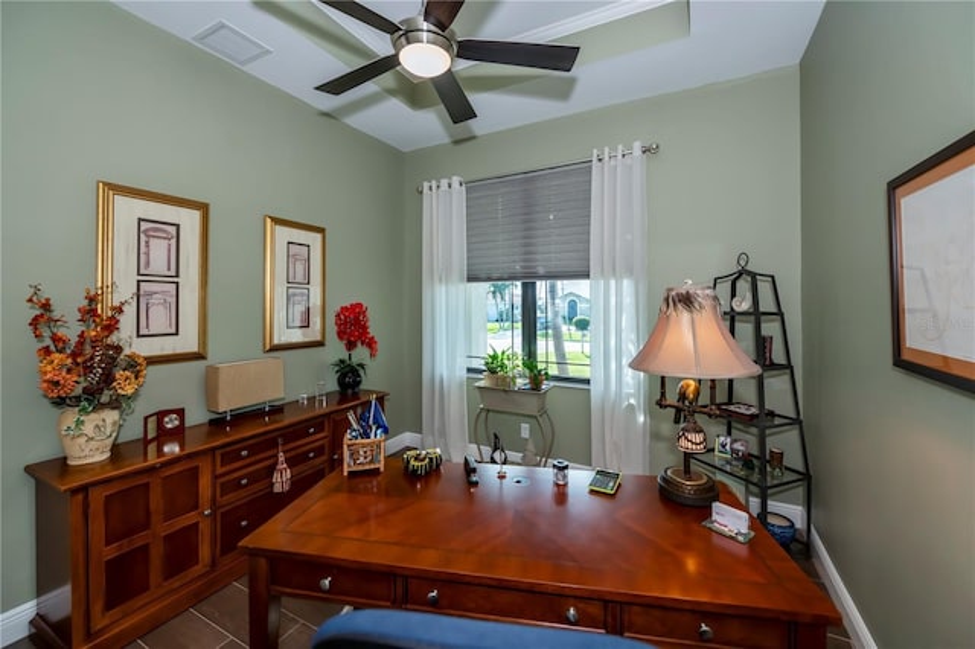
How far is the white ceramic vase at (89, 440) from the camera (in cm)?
169.9
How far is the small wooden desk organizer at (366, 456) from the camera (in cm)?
168.4
